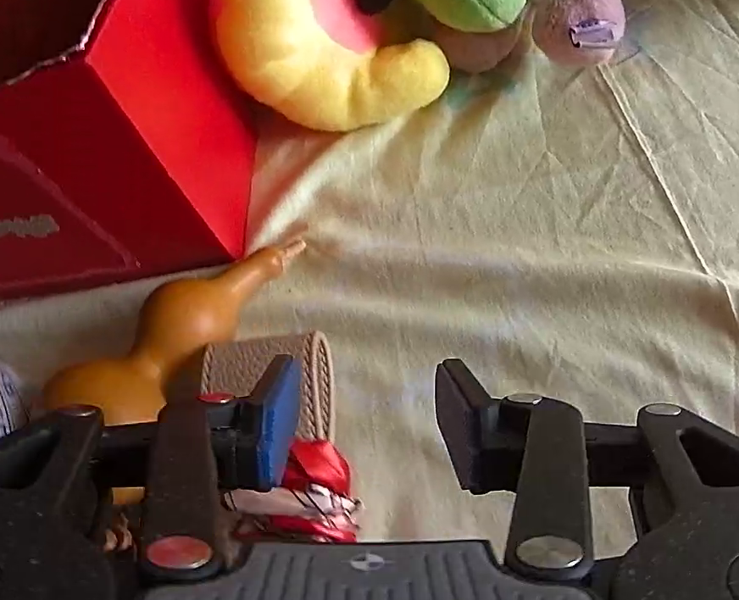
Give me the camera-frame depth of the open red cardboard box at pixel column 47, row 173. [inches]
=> Looks like 8.8 inches.
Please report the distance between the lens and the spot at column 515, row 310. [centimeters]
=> The spot at column 515, row 310 sits about 24.0 centimeters away.
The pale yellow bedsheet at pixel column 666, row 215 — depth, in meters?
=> Approximately 0.242 meters.
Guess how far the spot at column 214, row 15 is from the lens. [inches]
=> Around 10.0 inches.
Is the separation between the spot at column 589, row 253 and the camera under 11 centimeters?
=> no
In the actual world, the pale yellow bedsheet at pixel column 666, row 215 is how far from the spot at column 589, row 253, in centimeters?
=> They're about 3.9 centimeters apart.
